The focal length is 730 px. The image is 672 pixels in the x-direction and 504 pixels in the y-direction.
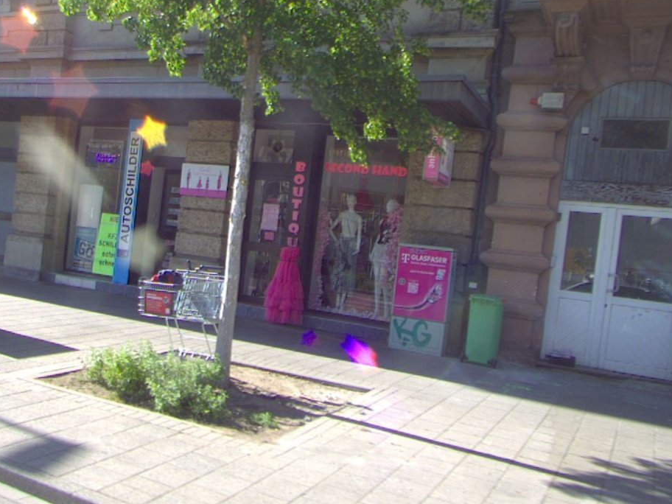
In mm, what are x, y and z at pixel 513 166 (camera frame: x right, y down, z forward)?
(2314, -1091, 10207)

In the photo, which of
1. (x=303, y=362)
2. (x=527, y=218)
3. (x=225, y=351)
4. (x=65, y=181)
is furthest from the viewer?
(x=65, y=181)

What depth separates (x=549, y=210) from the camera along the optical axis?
33.1 feet

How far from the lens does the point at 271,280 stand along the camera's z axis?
13488mm

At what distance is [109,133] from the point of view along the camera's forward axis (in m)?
15.7

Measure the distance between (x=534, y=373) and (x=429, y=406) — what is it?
3.33 metres

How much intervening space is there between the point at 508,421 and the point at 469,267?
152 inches

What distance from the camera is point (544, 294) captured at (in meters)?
10.2

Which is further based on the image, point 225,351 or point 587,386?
point 587,386

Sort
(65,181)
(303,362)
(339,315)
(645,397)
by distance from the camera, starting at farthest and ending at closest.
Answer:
(65,181)
(339,315)
(645,397)
(303,362)

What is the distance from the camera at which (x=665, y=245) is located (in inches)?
391

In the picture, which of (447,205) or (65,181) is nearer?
(447,205)

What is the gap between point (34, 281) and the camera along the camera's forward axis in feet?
43.8

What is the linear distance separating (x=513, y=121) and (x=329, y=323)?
3.83 meters

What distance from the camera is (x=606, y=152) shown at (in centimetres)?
1015

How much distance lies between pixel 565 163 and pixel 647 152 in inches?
37.2

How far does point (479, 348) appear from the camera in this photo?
984cm

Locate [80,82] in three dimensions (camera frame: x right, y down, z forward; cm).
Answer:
(-401, -257, 1102)

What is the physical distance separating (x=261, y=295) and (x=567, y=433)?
7.94 metres

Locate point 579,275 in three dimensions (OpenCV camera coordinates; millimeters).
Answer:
(3173, 311, 10264)

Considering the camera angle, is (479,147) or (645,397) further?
(479,147)

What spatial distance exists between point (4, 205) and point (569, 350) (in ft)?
36.4

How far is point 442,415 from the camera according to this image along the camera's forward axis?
6790 millimetres
